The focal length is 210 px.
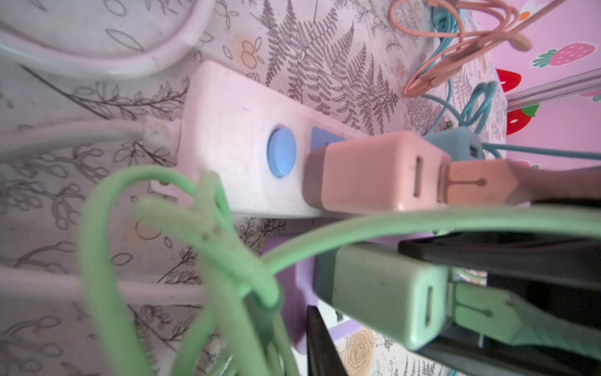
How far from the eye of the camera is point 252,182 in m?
0.082

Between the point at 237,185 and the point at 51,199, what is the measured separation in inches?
2.41

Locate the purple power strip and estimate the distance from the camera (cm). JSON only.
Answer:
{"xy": [302, 293], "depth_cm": 9.5}

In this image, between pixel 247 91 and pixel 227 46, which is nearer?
pixel 247 91

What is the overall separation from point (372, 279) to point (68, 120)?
119 millimetres

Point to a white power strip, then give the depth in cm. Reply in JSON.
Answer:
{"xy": [234, 146], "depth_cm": 7.7}

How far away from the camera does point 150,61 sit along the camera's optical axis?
8.3 centimetres

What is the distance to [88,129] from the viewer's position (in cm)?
7.6

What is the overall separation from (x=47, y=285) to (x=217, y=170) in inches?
2.60

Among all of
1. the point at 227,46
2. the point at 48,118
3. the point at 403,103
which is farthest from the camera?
the point at 403,103

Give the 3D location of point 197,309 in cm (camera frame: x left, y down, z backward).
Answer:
(4.3, 4.8, -9.7)

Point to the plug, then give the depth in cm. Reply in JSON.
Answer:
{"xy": [383, 290], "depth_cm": 7.2}

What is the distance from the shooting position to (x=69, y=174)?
0.240 ft

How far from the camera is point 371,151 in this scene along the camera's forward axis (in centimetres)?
7.1

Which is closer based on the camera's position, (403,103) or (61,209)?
(61,209)

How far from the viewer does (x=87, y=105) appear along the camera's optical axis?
7.6 cm

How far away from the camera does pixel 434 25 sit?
0.897 ft

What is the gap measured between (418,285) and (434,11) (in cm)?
34.8

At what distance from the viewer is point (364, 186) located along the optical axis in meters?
0.072

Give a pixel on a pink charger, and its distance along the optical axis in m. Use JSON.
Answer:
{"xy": [367, 175], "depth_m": 0.072}

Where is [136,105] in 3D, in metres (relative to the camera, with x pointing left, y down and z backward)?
(0.062, -0.035, -0.085)
